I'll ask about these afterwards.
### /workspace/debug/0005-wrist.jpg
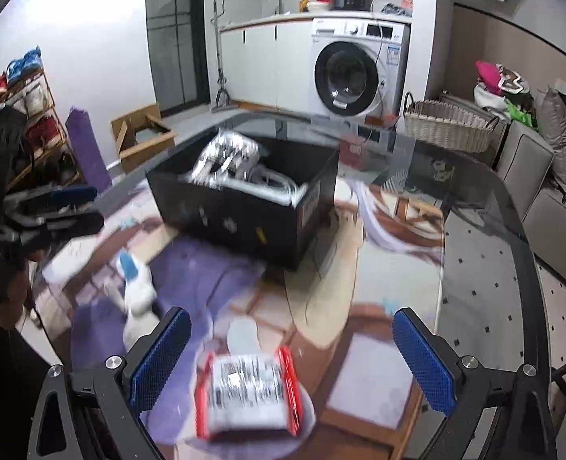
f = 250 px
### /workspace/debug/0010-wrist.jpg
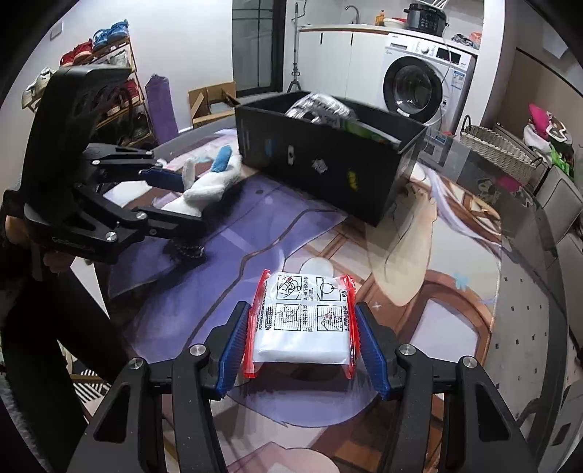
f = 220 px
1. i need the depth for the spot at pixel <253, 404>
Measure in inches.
4.0 inches
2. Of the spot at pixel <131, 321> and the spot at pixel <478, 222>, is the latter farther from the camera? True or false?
true
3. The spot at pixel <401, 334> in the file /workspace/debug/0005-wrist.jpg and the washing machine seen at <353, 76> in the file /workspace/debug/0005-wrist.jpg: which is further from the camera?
the washing machine seen at <353, 76> in the file /workspace/debug/0005-wrist.jpg
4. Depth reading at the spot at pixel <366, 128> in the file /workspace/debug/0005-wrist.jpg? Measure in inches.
20.3 inches
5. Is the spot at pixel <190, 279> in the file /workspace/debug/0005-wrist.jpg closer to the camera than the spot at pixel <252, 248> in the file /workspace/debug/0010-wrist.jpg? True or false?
false
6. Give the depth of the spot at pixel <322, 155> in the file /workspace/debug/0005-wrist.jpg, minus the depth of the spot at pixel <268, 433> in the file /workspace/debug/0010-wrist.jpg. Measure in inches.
6.7 inches
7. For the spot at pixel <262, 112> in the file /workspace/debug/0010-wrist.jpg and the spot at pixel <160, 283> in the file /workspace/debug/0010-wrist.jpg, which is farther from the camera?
the spot at pixel <262, 112> in the file /workspace/debug/0010-wrist.jpg
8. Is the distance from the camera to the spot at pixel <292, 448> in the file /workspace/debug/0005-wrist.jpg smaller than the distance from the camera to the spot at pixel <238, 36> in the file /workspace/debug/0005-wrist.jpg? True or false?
true
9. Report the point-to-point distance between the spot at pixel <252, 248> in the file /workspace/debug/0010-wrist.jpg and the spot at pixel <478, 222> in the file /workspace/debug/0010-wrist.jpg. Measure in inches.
10.2 inches
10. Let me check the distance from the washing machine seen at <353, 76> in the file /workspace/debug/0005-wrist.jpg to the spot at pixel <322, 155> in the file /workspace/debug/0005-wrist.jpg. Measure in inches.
53.2 inches
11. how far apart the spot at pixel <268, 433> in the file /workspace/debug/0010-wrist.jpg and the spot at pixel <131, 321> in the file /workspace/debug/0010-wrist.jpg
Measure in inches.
4.8 inches
